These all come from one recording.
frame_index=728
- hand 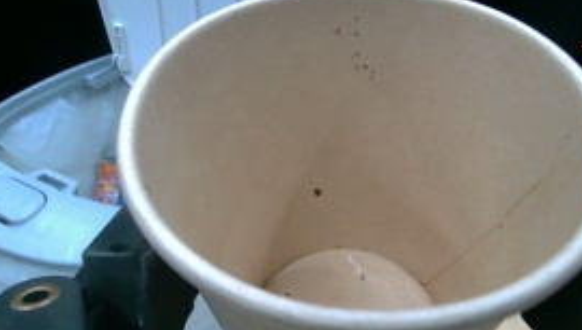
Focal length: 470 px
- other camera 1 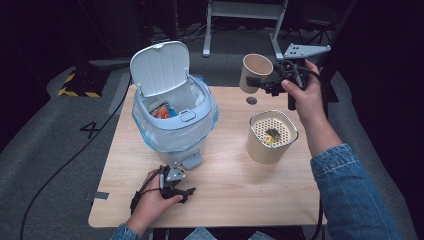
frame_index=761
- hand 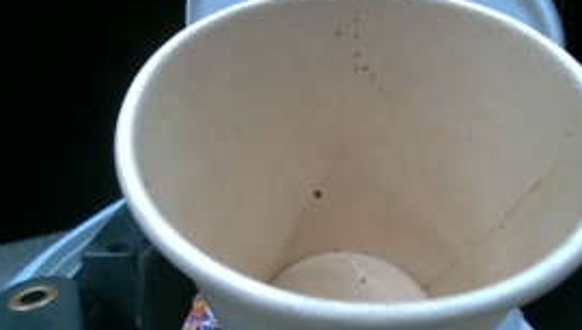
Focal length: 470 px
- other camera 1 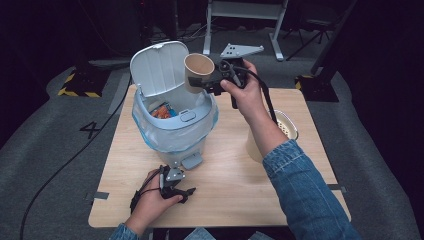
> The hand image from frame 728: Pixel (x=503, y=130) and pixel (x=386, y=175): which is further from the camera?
Pixel (x=386, y=175)
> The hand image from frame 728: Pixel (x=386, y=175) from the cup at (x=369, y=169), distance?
Approx. 5 millimetres
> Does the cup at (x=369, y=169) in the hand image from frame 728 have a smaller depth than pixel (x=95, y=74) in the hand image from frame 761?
Yes
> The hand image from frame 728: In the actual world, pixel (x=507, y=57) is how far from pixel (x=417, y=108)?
Approx. 25 millimetres
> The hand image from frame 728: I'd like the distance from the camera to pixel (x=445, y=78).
Approx. 93 millimetres
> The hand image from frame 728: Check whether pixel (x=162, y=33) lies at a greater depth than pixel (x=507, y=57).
Yes
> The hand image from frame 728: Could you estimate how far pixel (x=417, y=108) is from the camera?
Approx. 104 millimetres
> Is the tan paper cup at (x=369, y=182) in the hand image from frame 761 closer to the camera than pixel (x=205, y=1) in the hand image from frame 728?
Yes
